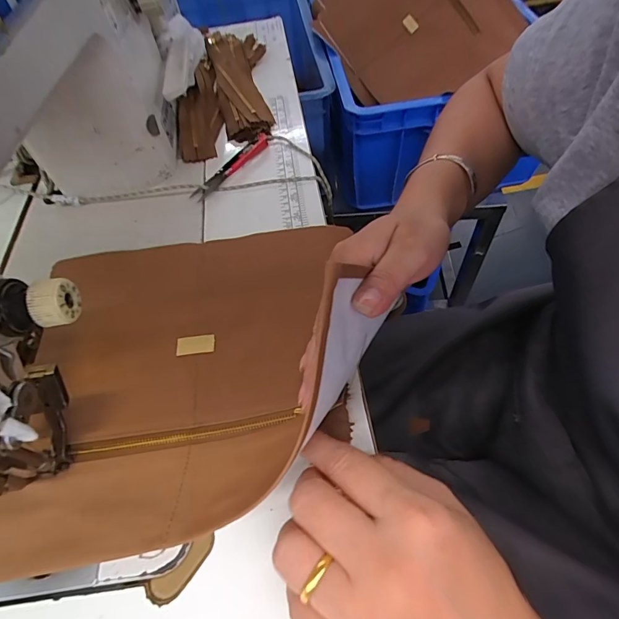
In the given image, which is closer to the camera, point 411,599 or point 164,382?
point 411,599

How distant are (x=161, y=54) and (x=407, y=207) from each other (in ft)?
1.126

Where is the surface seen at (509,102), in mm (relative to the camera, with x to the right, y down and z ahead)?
(169, -175, 332)

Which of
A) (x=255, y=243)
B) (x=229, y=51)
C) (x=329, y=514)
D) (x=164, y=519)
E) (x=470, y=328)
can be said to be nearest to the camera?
(x=329, y=514)

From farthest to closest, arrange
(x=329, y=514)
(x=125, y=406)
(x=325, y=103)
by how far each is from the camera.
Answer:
(x=325, y=103)
(x=125, y=406)
(x=329, y=514)

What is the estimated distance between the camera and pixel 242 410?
0.260 meters

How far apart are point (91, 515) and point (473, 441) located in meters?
0.357

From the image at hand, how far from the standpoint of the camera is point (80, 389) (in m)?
0.277

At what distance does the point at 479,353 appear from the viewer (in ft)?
1.421

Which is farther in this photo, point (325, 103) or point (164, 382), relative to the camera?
point (325, 103)

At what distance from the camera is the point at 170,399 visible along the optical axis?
26.8 centimetres

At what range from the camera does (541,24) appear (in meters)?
0.303

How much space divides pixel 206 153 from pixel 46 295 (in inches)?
12.92

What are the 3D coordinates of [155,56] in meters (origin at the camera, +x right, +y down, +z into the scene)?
(-0.164, -0.268, 0.418)

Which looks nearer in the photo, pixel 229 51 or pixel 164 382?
pixel 164 382

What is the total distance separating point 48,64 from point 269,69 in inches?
13.49

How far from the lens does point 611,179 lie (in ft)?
0.774

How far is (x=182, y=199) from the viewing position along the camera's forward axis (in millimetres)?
385

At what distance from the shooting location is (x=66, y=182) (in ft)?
1.220

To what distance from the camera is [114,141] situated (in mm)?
349

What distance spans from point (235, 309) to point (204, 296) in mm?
29

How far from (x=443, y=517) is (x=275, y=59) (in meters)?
0.562

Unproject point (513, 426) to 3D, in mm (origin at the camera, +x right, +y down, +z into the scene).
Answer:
(190, 110, 368)
